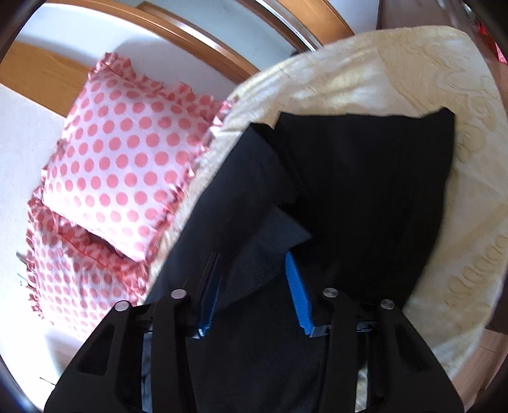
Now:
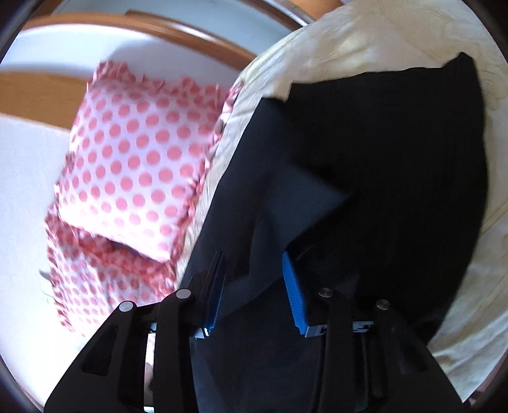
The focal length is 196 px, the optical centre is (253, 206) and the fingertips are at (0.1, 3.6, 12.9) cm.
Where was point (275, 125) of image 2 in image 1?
[258, 150]
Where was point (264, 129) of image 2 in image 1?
[247, 151]
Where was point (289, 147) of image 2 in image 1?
[268, 172]
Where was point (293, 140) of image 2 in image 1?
[273, 166]
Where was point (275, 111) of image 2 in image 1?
[261, 137]
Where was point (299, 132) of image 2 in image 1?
[279, 160]
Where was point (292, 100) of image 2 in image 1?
[279, 128]
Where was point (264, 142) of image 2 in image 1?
[246, 163]
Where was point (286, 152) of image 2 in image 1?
[264, 176]
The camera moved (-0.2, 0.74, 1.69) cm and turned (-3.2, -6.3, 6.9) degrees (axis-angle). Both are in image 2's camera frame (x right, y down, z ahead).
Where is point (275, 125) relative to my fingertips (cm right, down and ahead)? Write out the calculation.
Match in image 1: (258, 150)
Lens distortion: too large to triangulate
Depth by eye ≈ 14.9 cm
Right of the camera ≈ 1.7 cm
Down from the camera ≈ -6.6 cm
From the fingertips = (right, down, depth) − fingertips = (1.7, -6.6, 14.9) − (0.1, 3.6, 12.9) = (1.6, -10.2, 2.0) cm
If I closed now, would that point be between the fingertips? no
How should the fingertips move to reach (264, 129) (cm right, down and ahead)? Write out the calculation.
Match in image 1: (247, 151)
Lens distortion: too large to triangulate
Depth by eye ≈ 15.4 cm
Right of the camera ≈ 0.8 cm
Down from the camera ≈ -6.5 cm
From the fingertips = (right, down, depth) − fingertips = (0.8, -6.5, 15.4) − (0.1, 3.6, 12.9) = (0.7, -10.1, 2.5) cm
If I closed now, would that point be between the fingertips? no
